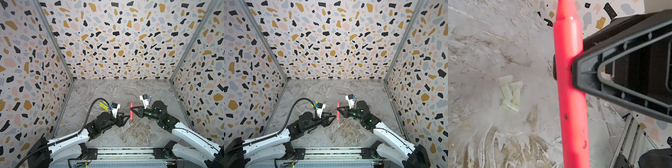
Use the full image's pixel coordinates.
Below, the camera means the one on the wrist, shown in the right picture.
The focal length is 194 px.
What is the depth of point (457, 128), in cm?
29.7
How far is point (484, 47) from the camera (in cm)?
43.5
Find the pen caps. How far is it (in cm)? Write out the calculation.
Pixel: (509, 93)
Edges: (508, 75), (514, 111)
Apparent span = sqrt((514 - 508)**2 + (111 - 75)**2) = 36 px
Real span ~ 7.5 cm
Depth = focal length * real span / apparent span = 194 * 7.5 / 36 = 40.4 cm
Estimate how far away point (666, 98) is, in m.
0.118
